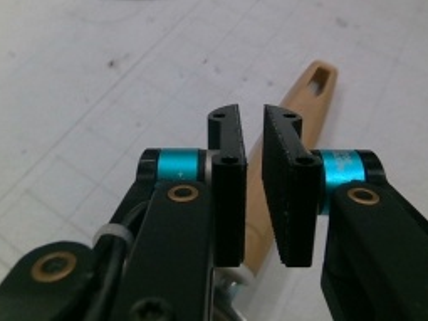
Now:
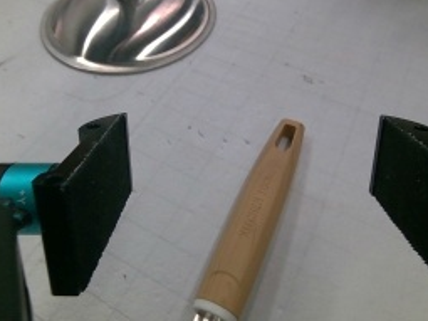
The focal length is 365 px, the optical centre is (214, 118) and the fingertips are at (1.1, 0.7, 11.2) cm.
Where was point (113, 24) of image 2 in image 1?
out of view
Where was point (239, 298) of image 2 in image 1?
[259, 253]
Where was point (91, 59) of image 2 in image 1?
out of view
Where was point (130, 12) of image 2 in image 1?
out of view
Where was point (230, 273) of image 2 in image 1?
[252, 224]
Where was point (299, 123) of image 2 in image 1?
[334, 68]
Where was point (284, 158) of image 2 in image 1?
[315, 105]
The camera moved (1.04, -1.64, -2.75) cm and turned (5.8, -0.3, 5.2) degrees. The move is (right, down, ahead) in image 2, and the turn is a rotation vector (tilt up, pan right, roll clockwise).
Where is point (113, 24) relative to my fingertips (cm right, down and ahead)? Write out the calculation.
Match in image 1: out of view, so can't triangulate
Depth by eye ≈ 29.7 cm
Right of the camera = (x - centre x) · depth / focal length = (113 - 214) · 29.7 / 365 = -8.2 cm
Down from the camera = (y - centre y) · depth / focal length = (24 - 118) · 29.7 / 365 = -7.6 cm
From the fingertips = (right, down, depth) - fingertips = (-8.2, -7.6, 29.7) - (1.1, 0.7, 11.2) = (-9.3, -8.3, 18.5) cm
Between the fingers? no
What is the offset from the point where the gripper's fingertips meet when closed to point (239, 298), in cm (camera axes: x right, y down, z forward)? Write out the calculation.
Match in image 1: (259, 253)
Lens distortion: small
Corrected for the turn = (259, 253) rotated by (-5.8, 0.3, -5.2) degrees = (277, 292)
Shift in x = 277 - 239 = 38 px
Pixels from centre = 277 - 214 = 63 px
Depth = (focal length · move right - pixels from centre · move ahead) / shift = (365 · 1.04 - 63 · (-2.75)) / 38 = (379.6 - (-173.25)) / 38 = 552.85 / 38 = 14.5 cm
Right of the camera = (x - centre x) · depth / focal length = (239 - 214) · 14.5 / 365 = 1.0 cm
Down from the camera = (y - centre y) · depth / focal length = (298 - 118) · 14.5 / 365 = 7.2 cm
From the fingertips = (right, down, depth) - fingertips = (1.0, 7.2, 14.5) - (1.1, 0.7, 11.2) = (-0.1, 6.5, 3.3) cm
Between the fingers? no
